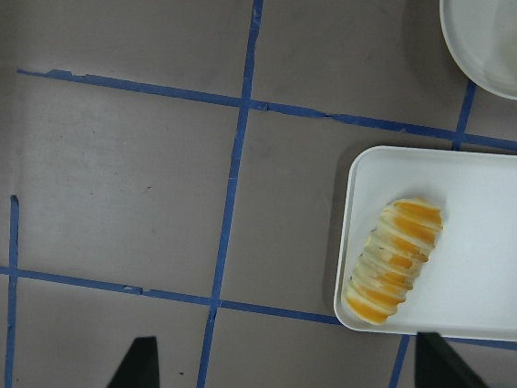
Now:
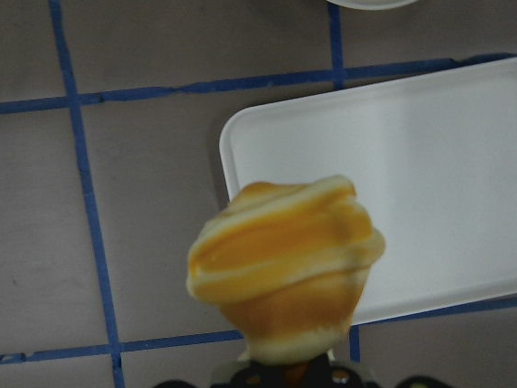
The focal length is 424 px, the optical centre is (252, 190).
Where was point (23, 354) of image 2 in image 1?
[141, 288]
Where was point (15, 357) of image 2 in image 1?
[134, 289]
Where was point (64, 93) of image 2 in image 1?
[239, 95]
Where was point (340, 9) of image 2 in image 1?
[477, 88]
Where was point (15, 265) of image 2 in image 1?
[159, 218]
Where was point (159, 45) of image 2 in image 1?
[325, 77]
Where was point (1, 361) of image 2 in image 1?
[123, 289]
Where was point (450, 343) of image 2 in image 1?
[479, 371]
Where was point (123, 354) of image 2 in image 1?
[219, 309]
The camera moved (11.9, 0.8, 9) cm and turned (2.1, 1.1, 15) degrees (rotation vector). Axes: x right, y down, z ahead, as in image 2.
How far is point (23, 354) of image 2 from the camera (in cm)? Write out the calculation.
Match in image 1: (141, 288)
Lens distortion: small
With the camera's turn undone = (141, 288) rotated by (-2.1, -1.1, -15) degrees = (163, 332)
Disparity in x = 163 - 23 = 140 px
Pixels from centre = 163 - 252 = -89 px
Depth = (focal length * move right - pixels from centre * move ahead) / disparity = (424 * 11.9 - (-89) * 9) / 140 = (5045.6 - (-801)) / 140 = 5846.6 / 140 = 41.8 cm
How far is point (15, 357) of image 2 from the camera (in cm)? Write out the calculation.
Match in image 1: (134, 289)
Lens distortion: small
With the camera's turn undone = (134, 289) rotated by (-2.1, -1.1, -15) degrees = (156, 335)
Disparity in x = 156 - 15 = 141 px
Pixels from centre = 156 - 252 = -96 px
Depth = (focal length * move right - pixels from centre * move ahead) / disparity = (424 * 11.9 - (-96) * 9) / 141 = (5045.6 - (-864)) / 141 = 5909.6 / 141 = 41.9 cm
